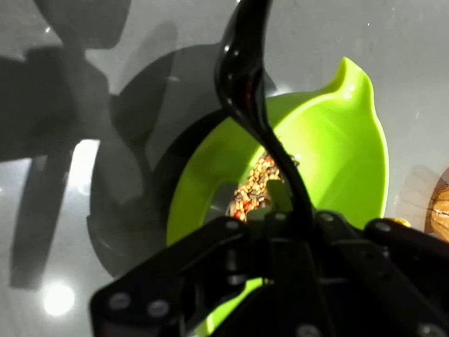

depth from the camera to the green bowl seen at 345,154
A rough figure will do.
276 mm
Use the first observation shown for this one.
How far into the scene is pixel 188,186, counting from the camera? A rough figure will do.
193 mm
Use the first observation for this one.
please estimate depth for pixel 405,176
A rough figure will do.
542 mm
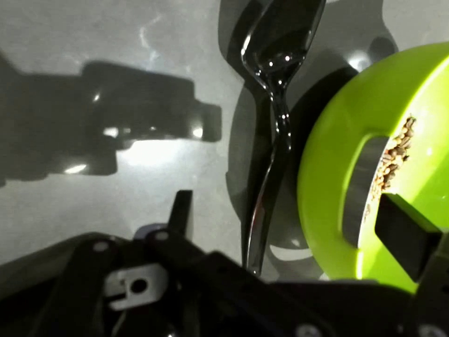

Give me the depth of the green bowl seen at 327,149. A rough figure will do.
190 mm
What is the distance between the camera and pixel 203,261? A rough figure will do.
94 mm
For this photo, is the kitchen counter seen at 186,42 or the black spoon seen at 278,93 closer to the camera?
the kitchen counter
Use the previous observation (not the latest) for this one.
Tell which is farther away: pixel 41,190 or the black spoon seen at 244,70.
pixel 41,190
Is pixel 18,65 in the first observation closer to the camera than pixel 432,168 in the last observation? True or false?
true
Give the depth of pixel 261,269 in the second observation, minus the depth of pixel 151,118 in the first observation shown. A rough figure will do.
58 mm
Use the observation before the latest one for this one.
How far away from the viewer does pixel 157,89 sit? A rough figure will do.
218 mm
